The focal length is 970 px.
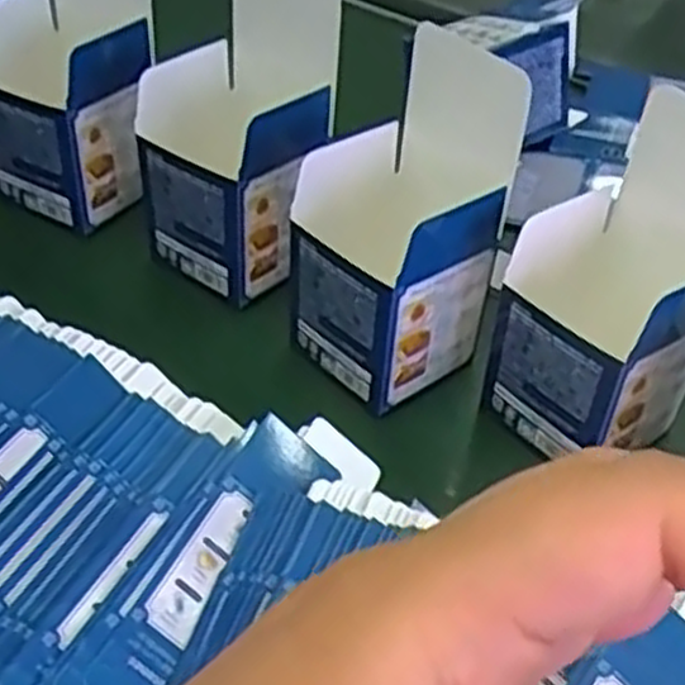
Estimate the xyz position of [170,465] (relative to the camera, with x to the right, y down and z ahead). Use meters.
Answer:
(-0.069, 0.049, 0.389)

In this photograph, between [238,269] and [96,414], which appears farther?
[238,269]

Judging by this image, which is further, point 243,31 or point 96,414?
point 243,31

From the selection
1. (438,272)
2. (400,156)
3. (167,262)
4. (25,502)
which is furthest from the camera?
(167,262)

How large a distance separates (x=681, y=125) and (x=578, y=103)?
0.31 metres

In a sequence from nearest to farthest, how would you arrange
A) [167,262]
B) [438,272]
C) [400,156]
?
[438,272]
[400,156]
[167,262]

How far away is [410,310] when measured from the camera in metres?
0.51

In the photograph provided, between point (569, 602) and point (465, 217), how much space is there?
1.269ft

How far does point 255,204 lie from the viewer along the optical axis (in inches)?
22.64

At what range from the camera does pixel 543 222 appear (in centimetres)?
49.8

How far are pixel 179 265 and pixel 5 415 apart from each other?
0.26 metres

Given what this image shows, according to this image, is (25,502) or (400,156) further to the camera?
(400,156)

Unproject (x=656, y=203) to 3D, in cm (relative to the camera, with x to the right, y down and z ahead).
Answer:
(16.5, -7.3, 50.5)

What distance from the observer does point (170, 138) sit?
24.18 inches

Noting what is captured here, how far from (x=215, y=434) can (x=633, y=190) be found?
26.3 centimetres

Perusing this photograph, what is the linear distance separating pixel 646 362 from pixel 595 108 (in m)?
0.40

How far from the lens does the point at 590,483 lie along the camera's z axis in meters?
0.14

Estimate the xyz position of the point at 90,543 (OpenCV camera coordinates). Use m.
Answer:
(-0.095, 0.076, 0.367)

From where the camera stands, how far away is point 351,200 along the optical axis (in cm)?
55.6

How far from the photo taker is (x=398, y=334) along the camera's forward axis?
0.51 m

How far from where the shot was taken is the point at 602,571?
0.430 ft

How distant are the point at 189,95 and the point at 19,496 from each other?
1.033ft

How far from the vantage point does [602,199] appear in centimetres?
52.7
